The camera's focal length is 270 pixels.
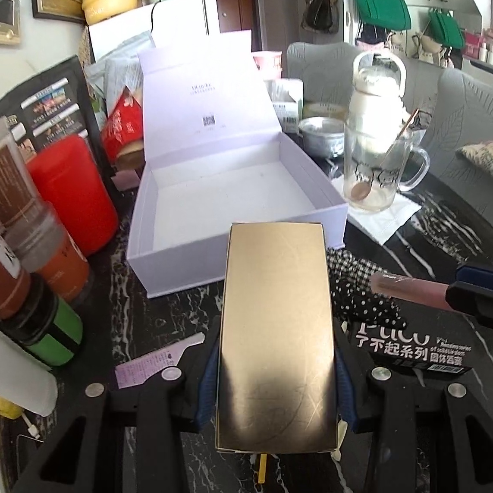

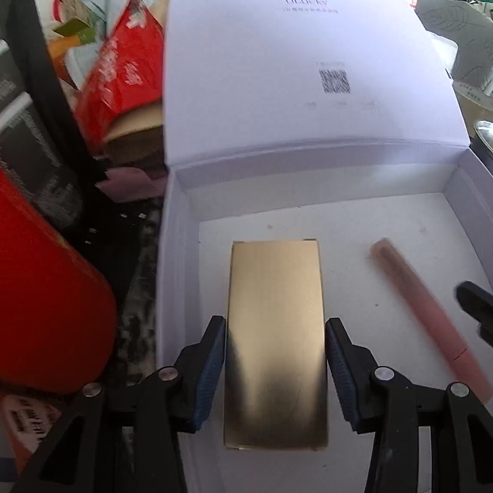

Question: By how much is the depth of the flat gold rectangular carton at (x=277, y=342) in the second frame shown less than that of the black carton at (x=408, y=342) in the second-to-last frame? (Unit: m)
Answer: 0.092 m

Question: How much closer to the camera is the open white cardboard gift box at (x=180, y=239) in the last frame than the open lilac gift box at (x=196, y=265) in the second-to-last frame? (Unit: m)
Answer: 0.108 m

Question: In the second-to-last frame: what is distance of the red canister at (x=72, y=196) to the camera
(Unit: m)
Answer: 0.245 m

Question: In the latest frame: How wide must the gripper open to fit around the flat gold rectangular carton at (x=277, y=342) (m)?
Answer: 0.037 m

